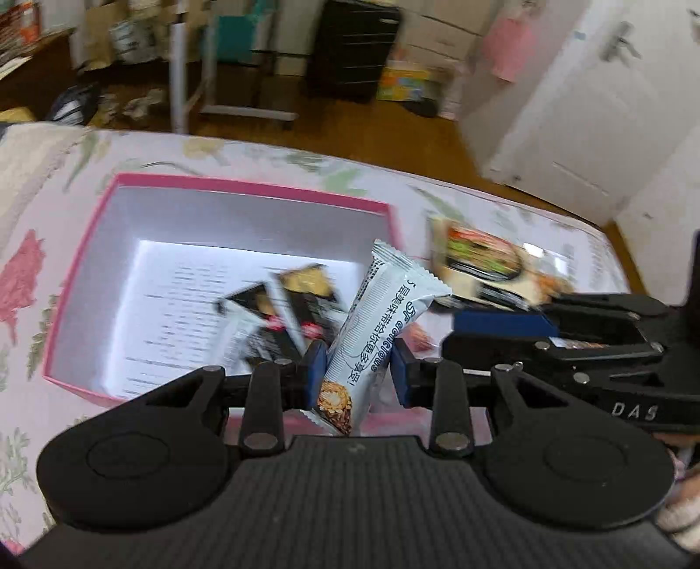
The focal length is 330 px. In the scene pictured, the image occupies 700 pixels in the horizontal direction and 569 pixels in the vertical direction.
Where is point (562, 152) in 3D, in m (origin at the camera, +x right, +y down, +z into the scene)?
(0.957, -0.546, 1.204)

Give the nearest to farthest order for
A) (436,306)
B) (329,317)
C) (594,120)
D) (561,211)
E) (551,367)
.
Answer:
(551,367) < (329,317) < (436,306) < (594,120) < (561,211)

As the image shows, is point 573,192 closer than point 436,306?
No

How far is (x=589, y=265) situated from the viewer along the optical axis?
545 mm

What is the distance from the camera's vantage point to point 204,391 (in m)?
0.080

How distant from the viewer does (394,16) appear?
41.31 inches

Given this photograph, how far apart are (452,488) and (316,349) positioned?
9.6 cm

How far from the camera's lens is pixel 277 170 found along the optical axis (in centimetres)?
45.9

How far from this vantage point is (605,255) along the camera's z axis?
590 millimetres

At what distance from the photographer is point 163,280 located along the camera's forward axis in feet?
1.042

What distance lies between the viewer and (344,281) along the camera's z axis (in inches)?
15.05

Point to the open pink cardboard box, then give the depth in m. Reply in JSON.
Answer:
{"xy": [109, 199], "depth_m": 0.240}

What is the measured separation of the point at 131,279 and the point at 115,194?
0.330 ft

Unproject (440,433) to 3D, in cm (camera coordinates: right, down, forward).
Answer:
(1.9, 3.6, 6.5)

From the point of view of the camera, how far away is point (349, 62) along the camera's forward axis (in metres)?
1.252

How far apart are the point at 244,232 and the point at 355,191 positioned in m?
0.198

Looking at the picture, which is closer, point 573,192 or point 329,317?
point 329,317

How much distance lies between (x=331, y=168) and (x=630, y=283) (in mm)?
1806
